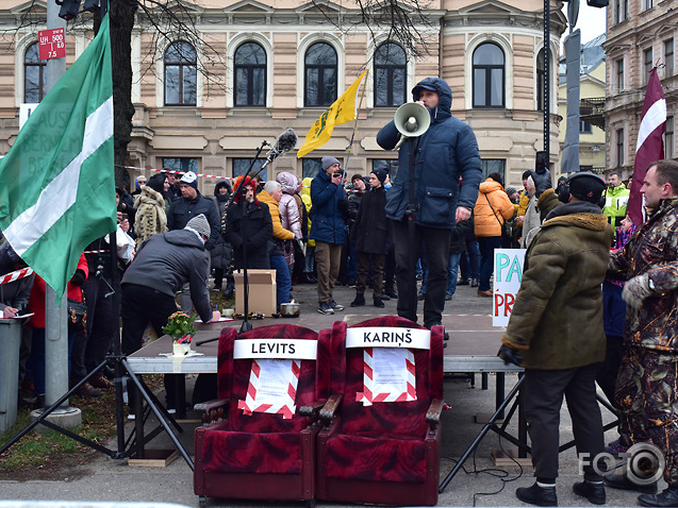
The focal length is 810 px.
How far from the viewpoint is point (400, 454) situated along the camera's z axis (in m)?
4.97

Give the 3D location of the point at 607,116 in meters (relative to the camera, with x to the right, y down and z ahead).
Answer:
(17.11, -8.79, 51.29)

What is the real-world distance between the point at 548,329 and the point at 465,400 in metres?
3.43

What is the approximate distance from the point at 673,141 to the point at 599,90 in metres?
33.0

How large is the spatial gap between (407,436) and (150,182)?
1078 cm

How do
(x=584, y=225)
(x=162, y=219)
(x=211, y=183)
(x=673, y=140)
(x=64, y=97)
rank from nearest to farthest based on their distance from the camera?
(x=584, y=225)
(x=64, y=97)
(x=162, y=219)
(x=211, y=183)
(x=673, y=140)

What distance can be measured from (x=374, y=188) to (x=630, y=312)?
7.35m

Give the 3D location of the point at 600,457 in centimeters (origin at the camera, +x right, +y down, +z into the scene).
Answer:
(168, 131, 517)

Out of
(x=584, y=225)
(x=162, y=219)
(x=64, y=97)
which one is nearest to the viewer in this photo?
(x=584, y=225)

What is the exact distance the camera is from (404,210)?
6450 mm

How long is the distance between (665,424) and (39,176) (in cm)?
475

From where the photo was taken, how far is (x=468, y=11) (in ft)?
95.1

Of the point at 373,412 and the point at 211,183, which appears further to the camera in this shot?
the point at 211,183

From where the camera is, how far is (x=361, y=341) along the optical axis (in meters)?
5.39

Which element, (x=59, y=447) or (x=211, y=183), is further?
(x=211, y=183)

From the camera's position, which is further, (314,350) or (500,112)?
(500,112)

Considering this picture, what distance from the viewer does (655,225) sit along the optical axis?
17.2ft

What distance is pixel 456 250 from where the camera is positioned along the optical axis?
43.4 ft

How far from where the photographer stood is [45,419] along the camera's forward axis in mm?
6437

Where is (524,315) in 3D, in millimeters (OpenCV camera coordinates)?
(1131, 374, 4918)

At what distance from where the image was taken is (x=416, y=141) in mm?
6386

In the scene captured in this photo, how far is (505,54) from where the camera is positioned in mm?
29337

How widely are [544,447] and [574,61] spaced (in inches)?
206
